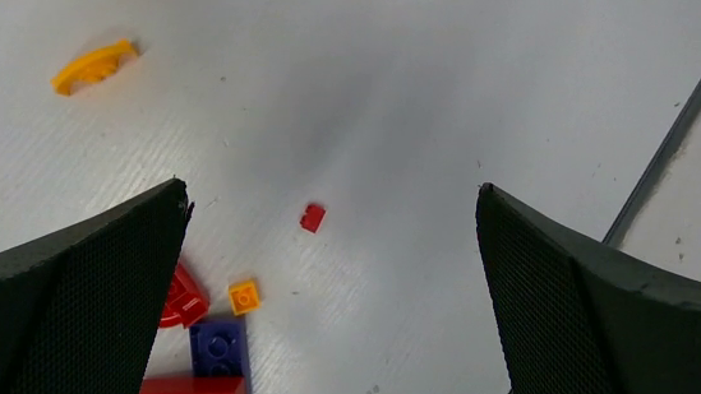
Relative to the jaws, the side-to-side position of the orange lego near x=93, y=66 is 14.1 centimeters to the left.
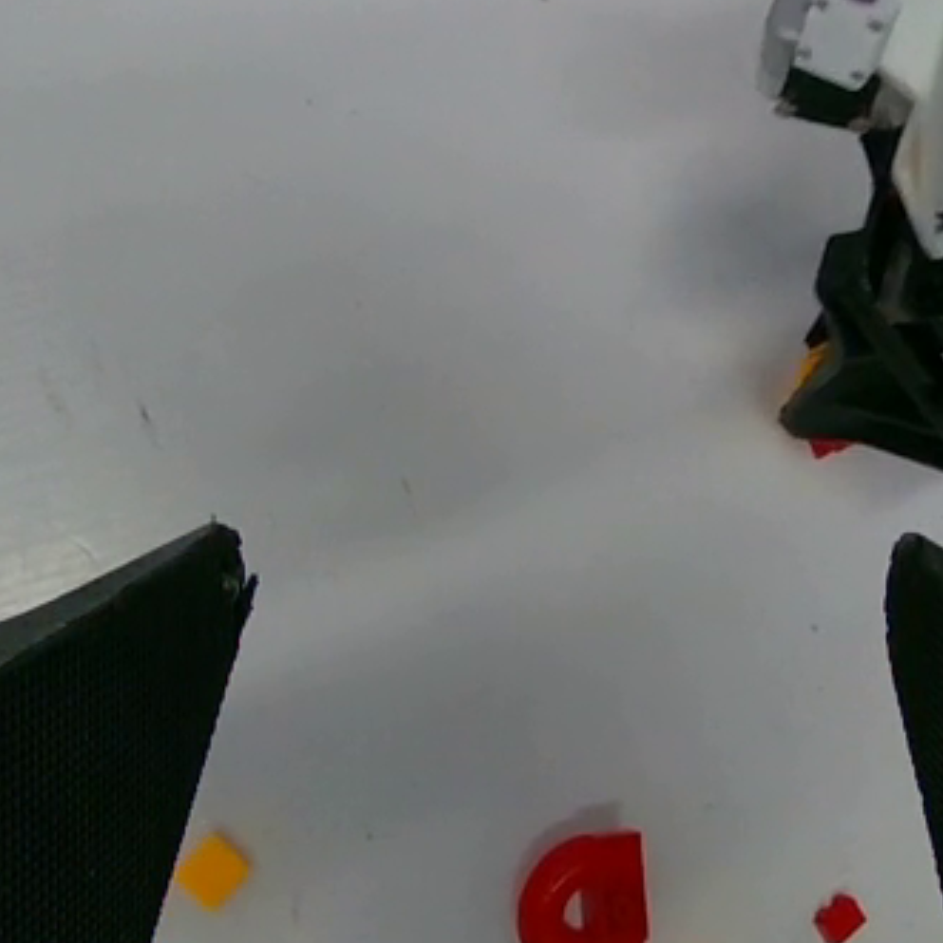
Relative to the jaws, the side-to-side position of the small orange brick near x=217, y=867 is 10.9 centimeters to the left.
